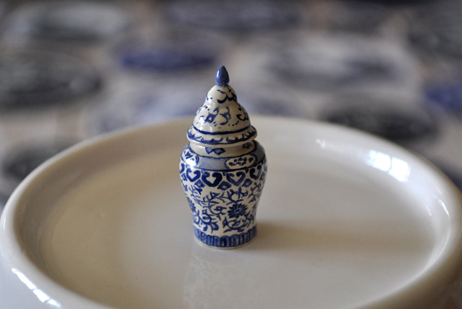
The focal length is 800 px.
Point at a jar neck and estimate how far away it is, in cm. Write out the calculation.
Position in the image: (223, 150)
Edges: (193, 151), (254, 148)
Apparent span = √((254 − 193)² + (151 − 148)²) = 61 px
Actual span ≈ 1.2 cm
Depth = focal length × actual span ÷ apparent span = 800 × 1.2 ÷ 61 = 15.7 cm
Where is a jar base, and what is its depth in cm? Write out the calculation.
Position in the image: (226, 239)
Edges: (196, 240), (254, 238)
Apparent span = √((254 − 196)² + (240 − 238)²) = 58 px
Actual span ≈ 1.2 cm
Depth = focal length × actual span ÷ apparent span = 800 × 1.2 ÷ 58 = 16.6 cm
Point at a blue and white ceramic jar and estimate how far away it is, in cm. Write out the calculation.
Position in the image: (223, 169)
Edges: (219, 67), (225, 246)
Apparent span = √((225 − 219)² + (246 − 67)²) = 179 px
Actual span ≈ 3.5 cm
Depth = focal length × actual span ÷ apparent span = 800 × 3.5 ÷ 179 = 15.6 cm
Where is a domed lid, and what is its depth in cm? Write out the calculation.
Position in the image: (220, 118)
Edges: (219, 147), (224, 68)
Apparent span = √((224 − 219)² + (147 − 68)²) = 79 px
Actual span ≈ 1.5 cm
Depth = focal length × actual span ÷ apparent span = 800 × 1.5 ÷ 79 = 15.2 cm
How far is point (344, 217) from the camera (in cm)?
17.6
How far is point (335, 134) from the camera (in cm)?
20.1
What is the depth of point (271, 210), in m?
0.178
